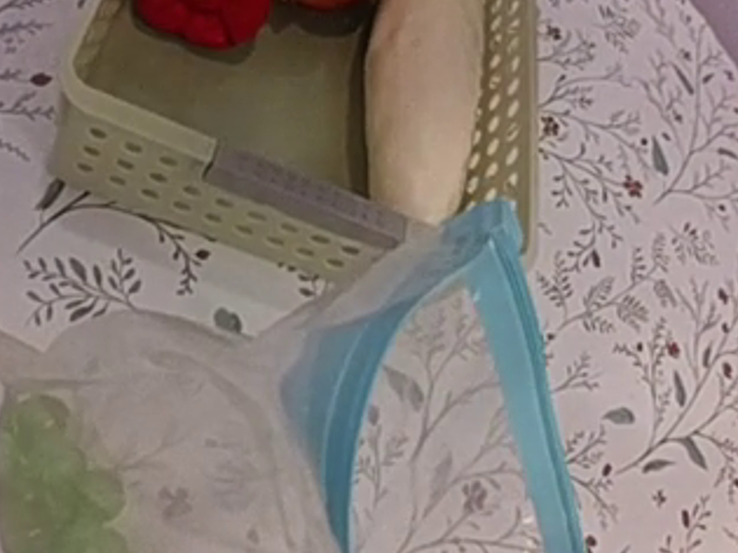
camera to the long white radish seen at (422, 80) distance pls
a: 74.2 centimeters b: 37.6 centimeters
b
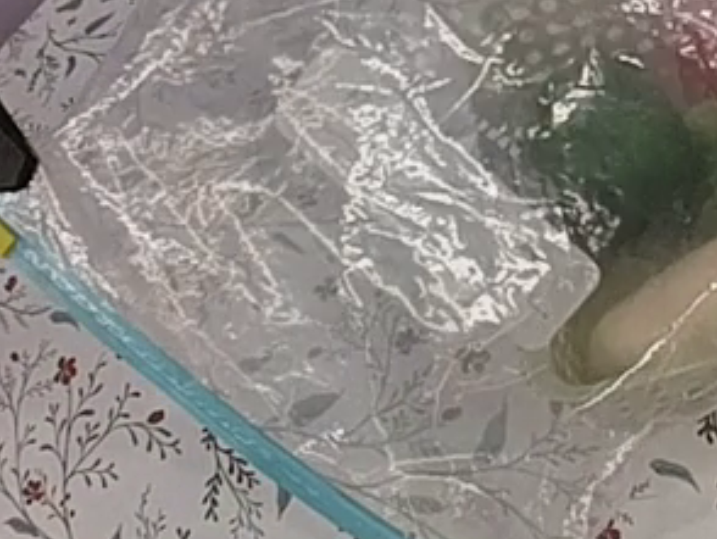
camera to the point at (137, 140) distance pls
a: 63.3 centimeters b: 29.4 centimeters c: 43.1 centimeters d: 92.9 centimeters
b
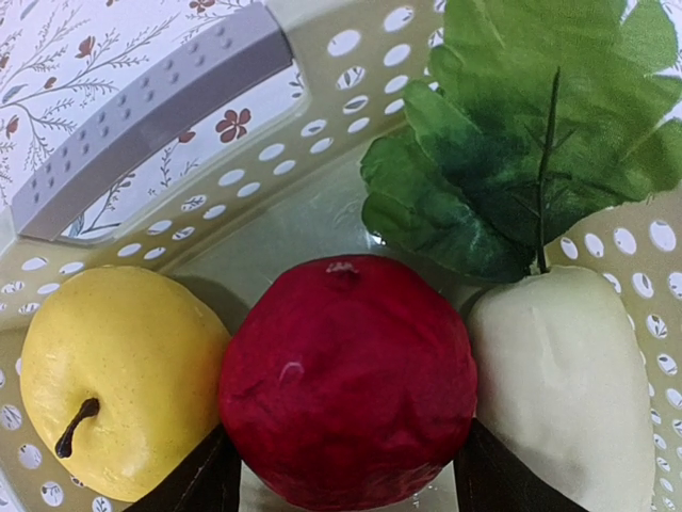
camera to the point at (262, 466) distance pls
a: 12.9 centimeters b: 4.2 centimeters c: 7.3 centimeters
c
